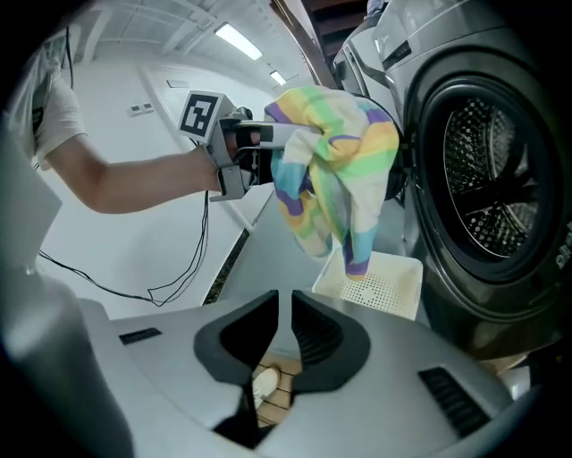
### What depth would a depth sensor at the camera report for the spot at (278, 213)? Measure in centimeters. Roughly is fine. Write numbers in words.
One hundred forty-eight centimetres.

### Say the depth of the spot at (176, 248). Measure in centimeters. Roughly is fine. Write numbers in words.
Seventy-four centimetres.

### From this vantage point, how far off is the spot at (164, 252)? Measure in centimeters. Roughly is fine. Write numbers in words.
Sixty-six centimetres.

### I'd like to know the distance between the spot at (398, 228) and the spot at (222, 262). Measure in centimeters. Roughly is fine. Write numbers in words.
One hundred twenty-eight centimetres.

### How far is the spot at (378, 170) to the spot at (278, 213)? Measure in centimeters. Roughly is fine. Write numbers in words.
One hundred thirty-eight centimetres.

